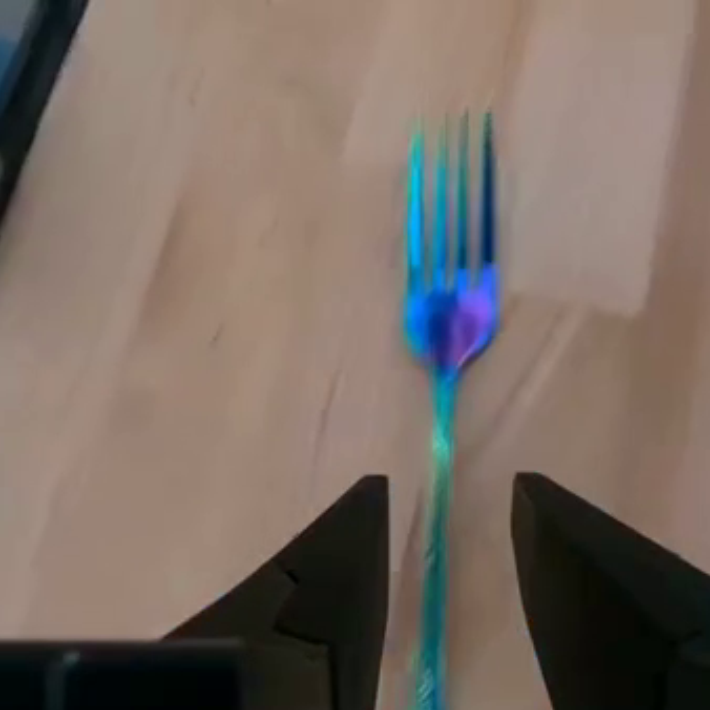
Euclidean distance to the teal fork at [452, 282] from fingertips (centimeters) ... 8
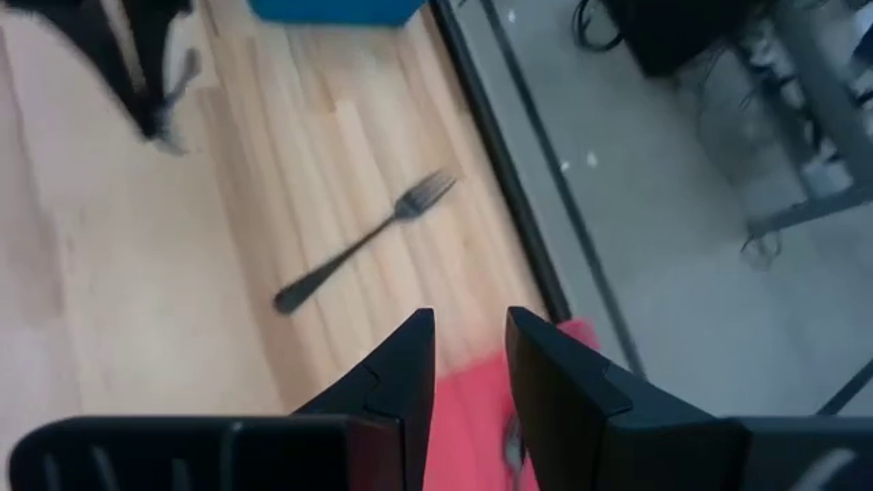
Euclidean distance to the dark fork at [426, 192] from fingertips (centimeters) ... 34
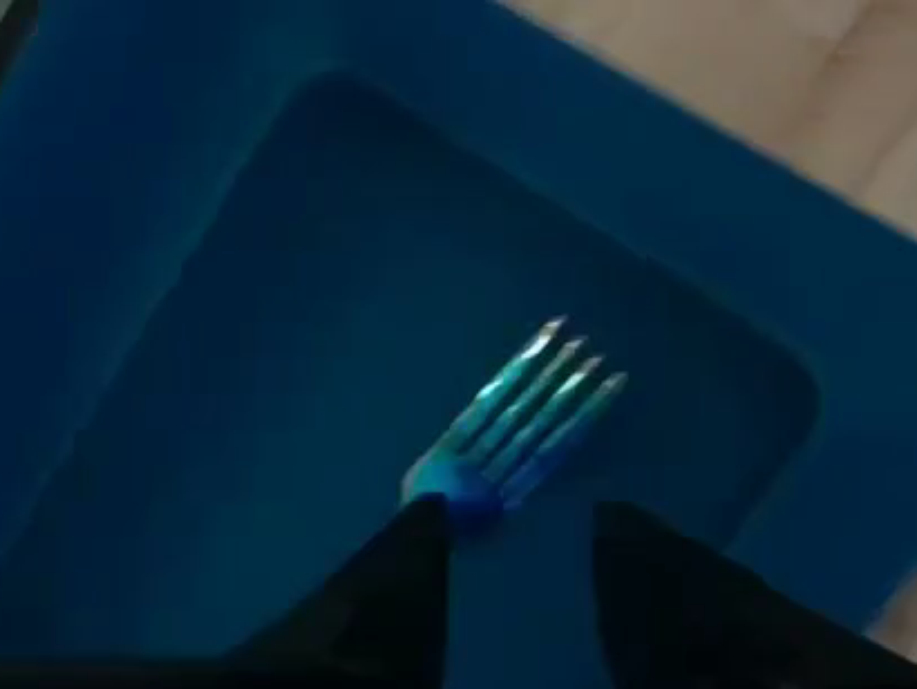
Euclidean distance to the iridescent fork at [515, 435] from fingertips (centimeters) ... 7
